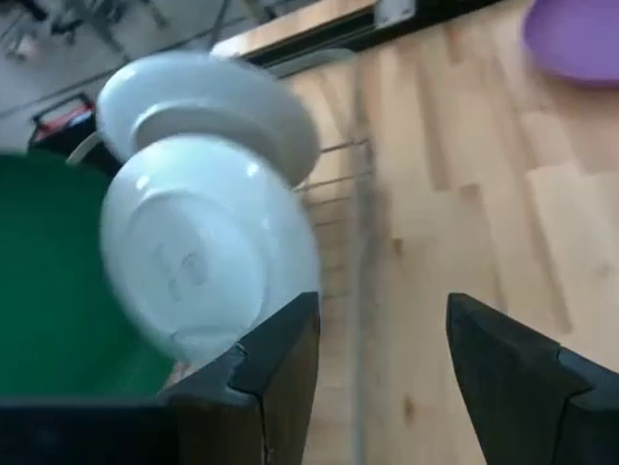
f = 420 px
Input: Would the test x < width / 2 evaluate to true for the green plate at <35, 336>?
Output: Yes.
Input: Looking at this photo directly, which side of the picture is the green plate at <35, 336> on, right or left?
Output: Left.
